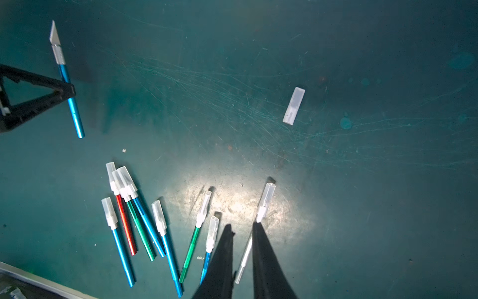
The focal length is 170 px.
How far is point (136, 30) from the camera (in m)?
0.231
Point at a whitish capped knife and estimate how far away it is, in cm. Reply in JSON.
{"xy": [267, 199], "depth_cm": 21.6}
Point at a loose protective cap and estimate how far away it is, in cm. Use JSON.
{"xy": [294, 106], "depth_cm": 19.8}
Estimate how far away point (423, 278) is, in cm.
19.4
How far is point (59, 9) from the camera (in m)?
0.253
